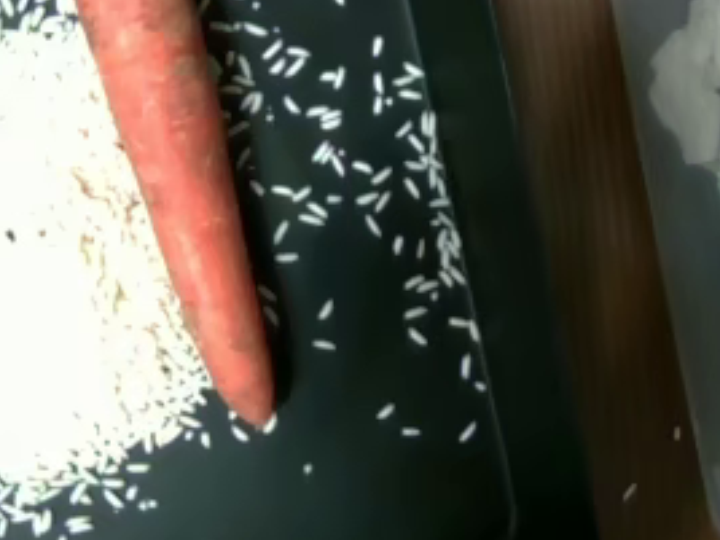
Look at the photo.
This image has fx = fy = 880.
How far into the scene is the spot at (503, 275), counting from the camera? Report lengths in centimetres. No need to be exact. 25 centimetres or so.
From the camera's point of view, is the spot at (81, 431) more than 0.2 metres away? yes
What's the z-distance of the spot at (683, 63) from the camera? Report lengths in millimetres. The spot at (683, 63) sits about 253 millimetres away.
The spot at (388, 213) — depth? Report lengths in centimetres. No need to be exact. Roughly 26 centimetres.
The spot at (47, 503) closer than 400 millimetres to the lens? yes
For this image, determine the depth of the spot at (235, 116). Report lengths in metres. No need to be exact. 0.24 metres from the camera.
